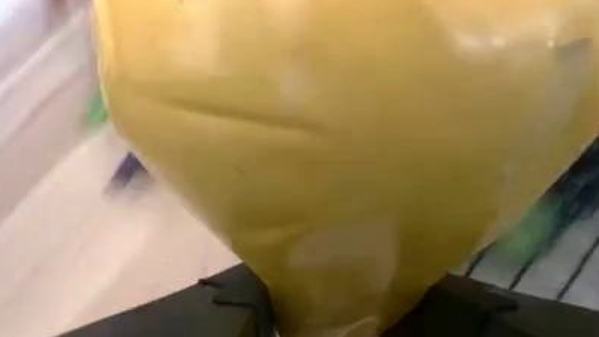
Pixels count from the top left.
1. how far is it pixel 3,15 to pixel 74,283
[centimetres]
25.6
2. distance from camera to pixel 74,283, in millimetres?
321
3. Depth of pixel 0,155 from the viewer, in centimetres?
36.5
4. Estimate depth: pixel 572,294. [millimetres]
292
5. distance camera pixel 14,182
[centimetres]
35.5
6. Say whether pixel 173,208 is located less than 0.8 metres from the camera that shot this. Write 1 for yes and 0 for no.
1
